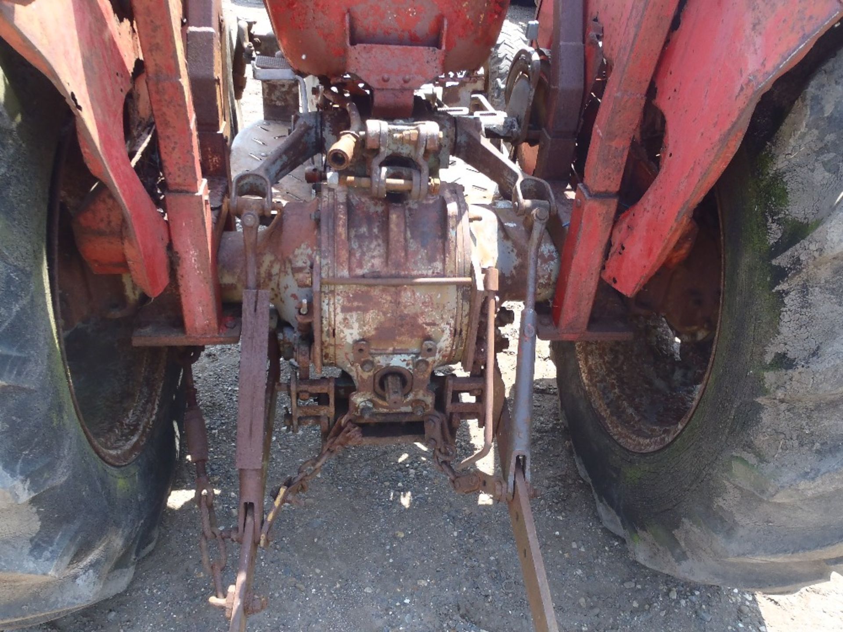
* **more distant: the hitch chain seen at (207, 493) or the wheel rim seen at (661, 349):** the wheel rim
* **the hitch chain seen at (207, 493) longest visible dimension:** 45 cm
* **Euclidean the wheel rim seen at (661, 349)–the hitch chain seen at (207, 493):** 98 cm
